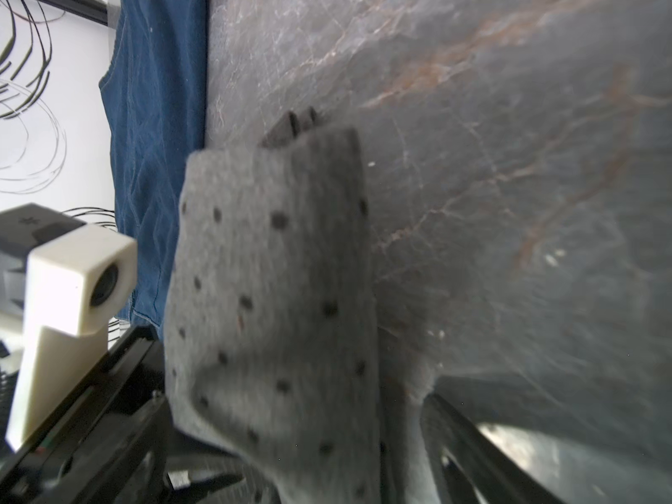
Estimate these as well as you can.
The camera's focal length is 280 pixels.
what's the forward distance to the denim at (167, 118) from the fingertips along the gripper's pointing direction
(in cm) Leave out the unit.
21.0

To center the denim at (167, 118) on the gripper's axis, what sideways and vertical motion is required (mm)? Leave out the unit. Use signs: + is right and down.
[-117, -75]

